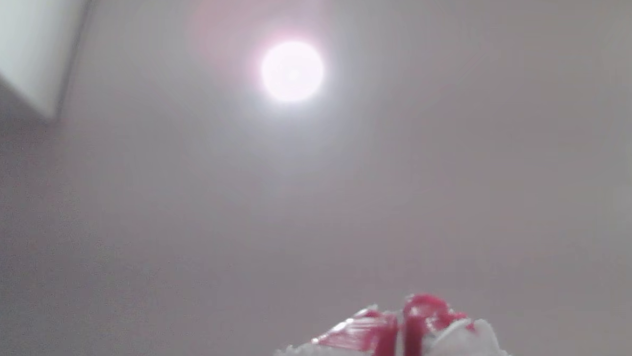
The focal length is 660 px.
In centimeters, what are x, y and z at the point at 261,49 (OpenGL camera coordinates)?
(-8.8, 20.7, -104.8)

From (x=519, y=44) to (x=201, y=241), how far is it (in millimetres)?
614

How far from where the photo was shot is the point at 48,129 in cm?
102.7

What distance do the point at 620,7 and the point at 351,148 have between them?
22.55 inches

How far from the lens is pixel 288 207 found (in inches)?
39.56

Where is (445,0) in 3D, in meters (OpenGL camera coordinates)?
(0.216, 0.300, -1.062)

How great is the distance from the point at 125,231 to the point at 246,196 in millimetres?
203

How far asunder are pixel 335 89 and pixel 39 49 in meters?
0.472

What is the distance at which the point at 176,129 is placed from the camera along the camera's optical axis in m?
1.026

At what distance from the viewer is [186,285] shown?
986mm

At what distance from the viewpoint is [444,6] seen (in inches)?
41.75

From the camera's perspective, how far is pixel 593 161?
3.332ft

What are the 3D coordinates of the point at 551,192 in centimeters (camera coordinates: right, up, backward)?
(37.8, -2.3, -100.6)

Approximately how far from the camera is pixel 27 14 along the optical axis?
2.609ft

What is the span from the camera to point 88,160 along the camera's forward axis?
101.9cm

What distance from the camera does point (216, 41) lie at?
1050 mm

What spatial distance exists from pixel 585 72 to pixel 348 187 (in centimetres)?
45.7

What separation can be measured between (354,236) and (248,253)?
0.534 ft
